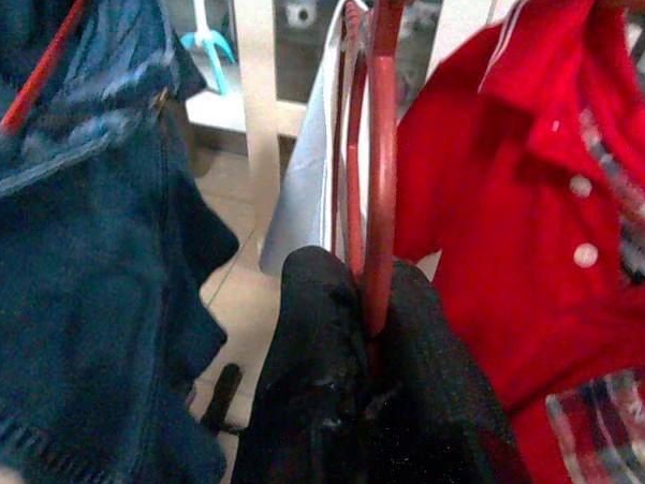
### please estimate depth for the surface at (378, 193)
The surface at (378, 193) sits about 2.6 in away.

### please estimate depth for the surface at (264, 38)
The surface at (264, 38) sits about 29.7 in away.

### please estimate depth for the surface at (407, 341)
The surface at (407, 341) sits about 2.6 in away.

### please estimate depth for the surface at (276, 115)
The surface at (276, 115) sits about 34.7 in away.

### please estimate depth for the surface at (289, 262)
The surface at (289, 262) sits about 3.4 in away.

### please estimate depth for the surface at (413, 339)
The surface at (413, 339) sits about 2.6 in away.

